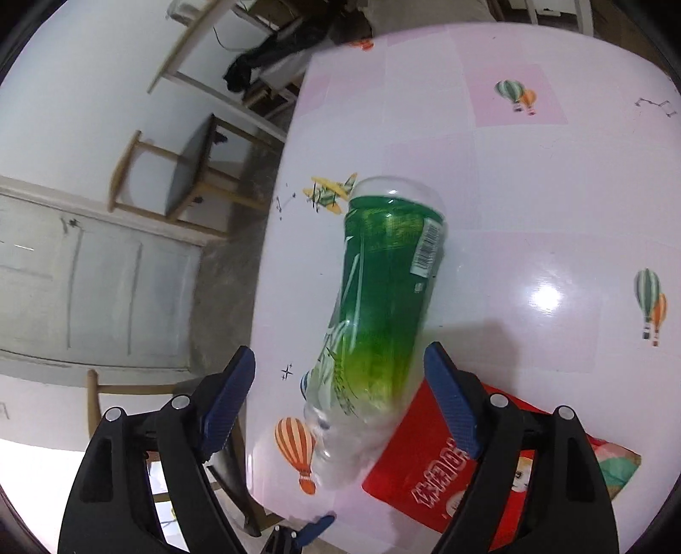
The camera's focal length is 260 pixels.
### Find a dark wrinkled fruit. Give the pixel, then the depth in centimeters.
not found

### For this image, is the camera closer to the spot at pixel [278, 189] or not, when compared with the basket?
not found

